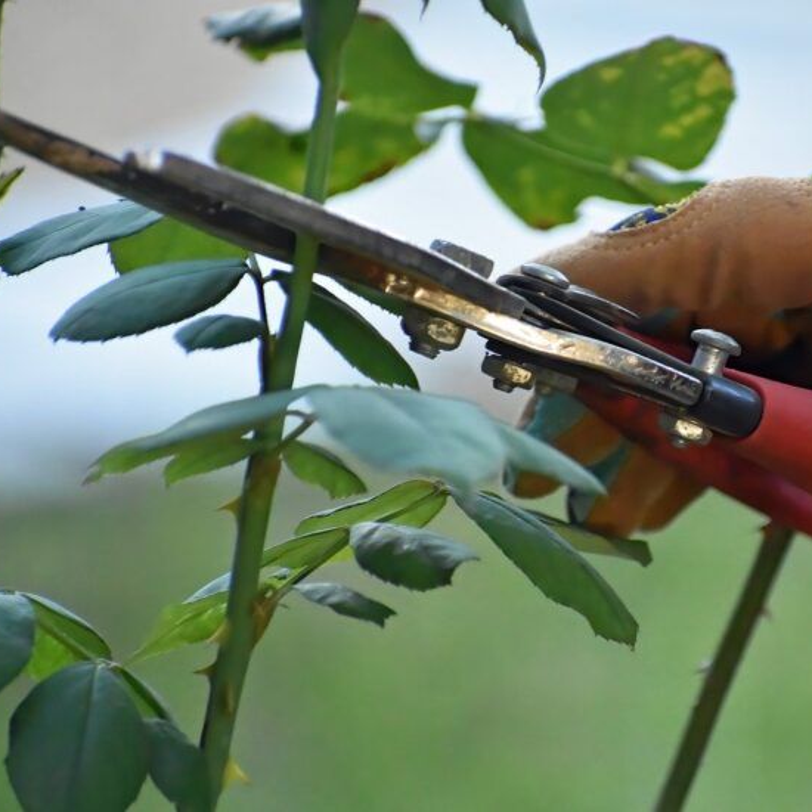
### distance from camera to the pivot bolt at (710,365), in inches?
20.2

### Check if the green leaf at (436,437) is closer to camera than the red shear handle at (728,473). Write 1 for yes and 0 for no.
1

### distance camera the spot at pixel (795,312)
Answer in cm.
54.4

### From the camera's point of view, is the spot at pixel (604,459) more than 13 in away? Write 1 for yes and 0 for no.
1

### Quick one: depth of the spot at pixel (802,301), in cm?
53.4

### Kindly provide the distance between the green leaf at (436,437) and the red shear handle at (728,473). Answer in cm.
20.5

